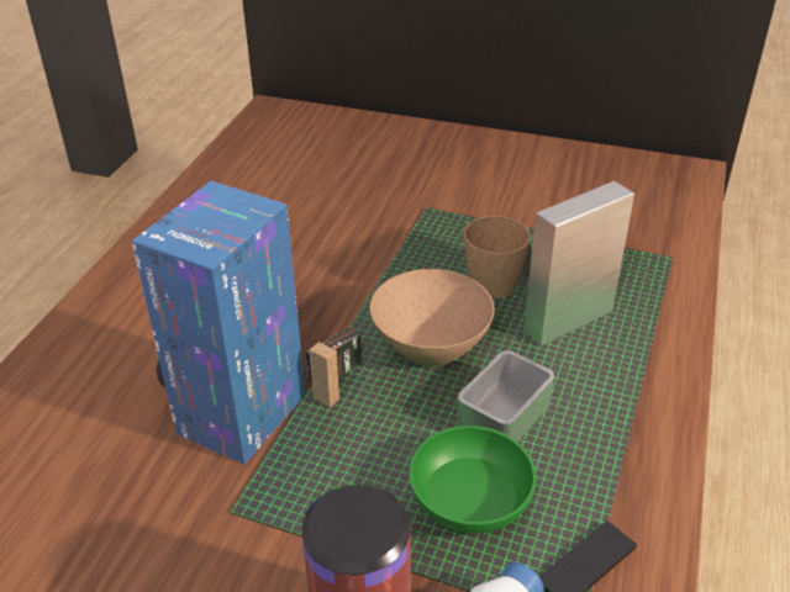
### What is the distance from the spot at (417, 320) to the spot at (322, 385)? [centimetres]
about 13.3 cm

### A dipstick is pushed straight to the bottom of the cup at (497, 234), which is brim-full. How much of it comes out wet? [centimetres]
about 5.8 cm

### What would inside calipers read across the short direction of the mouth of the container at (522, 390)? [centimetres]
about 4.6 cm

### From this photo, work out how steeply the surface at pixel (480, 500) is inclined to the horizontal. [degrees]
about 0 degrees

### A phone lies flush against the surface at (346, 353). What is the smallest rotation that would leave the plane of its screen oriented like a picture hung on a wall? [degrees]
about 0 degrees

